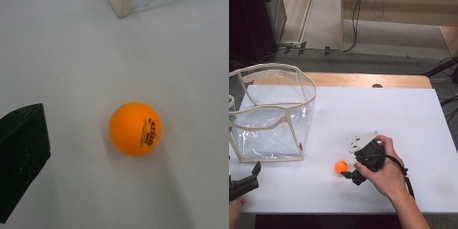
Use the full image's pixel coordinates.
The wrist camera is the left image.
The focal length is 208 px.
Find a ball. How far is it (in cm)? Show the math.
Position in the image: (135, 128)
Endpoints: (108, 128), (160, 128)
Apparent span = 160 - 108 = 52 px
Real span ~ 3.8 cm
Depth = focal length * real span / apparent span = 208 * 3.8 / 52 = 15.2 cm
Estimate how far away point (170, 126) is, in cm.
18.2
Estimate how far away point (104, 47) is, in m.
0.209
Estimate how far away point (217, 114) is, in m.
0.187
